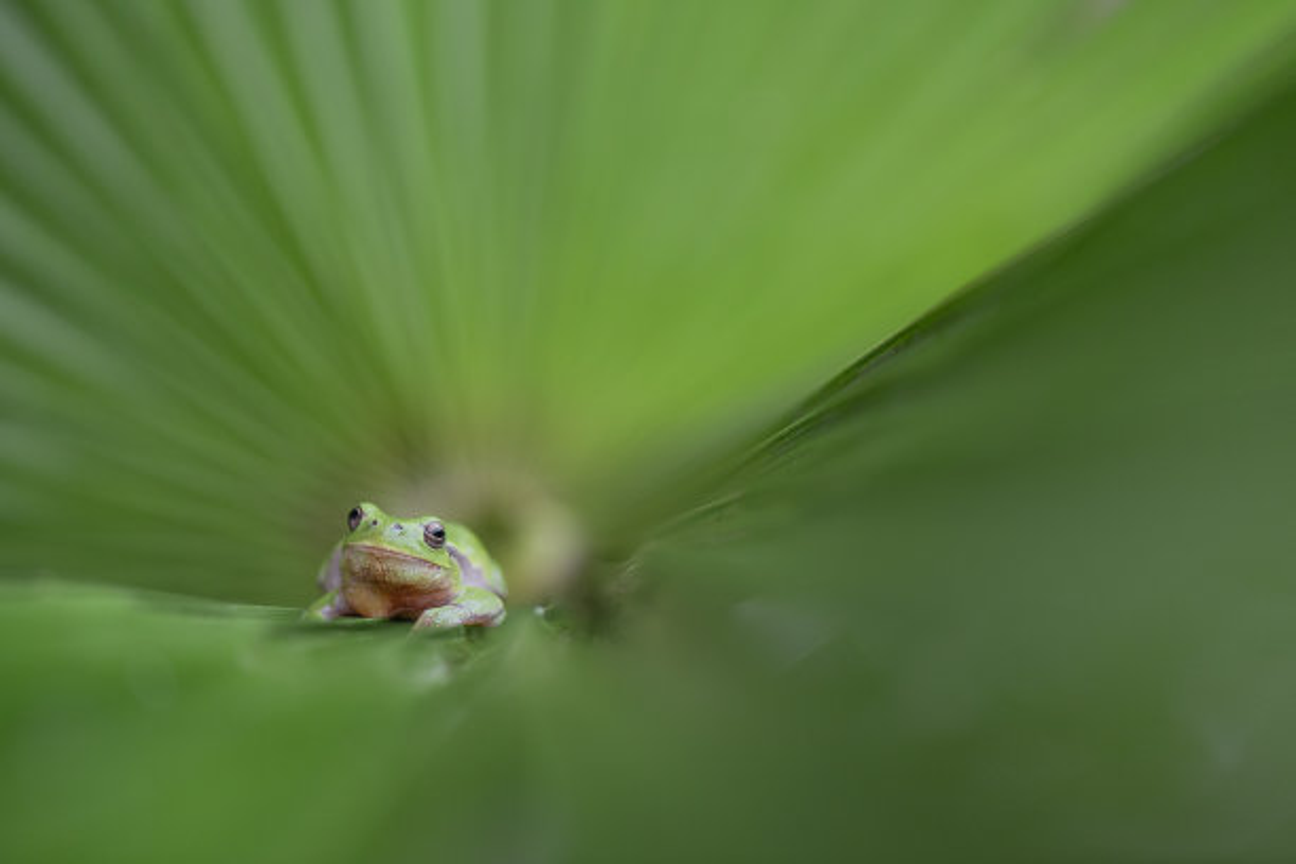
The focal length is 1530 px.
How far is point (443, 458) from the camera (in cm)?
15.7
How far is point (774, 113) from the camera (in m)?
0.138
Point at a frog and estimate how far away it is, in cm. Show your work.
Position in the image: (409, 574)
Endpoints: (325, 564), (507, 587)
Apparent size = sqrt((507 - 325)^2 + (587 - 564)^2) = 183 px
Physical size: about 2.1 cm
Distance from the camera = focal length * physical size / apparent size = 1530 * 2.1 / 183 = 17.6 cm
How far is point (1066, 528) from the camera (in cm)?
9.6
